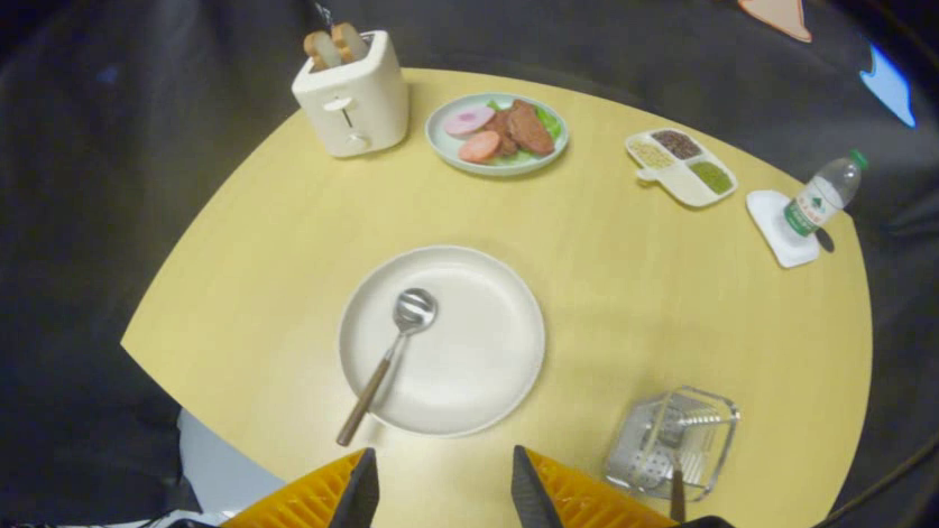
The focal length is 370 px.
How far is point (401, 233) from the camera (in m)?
0.433
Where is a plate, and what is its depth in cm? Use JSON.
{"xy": [466, 368], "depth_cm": 35.6}
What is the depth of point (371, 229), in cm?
43.9
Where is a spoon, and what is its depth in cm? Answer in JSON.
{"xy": [416, 306], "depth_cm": 36.9}
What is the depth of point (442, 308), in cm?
38.0
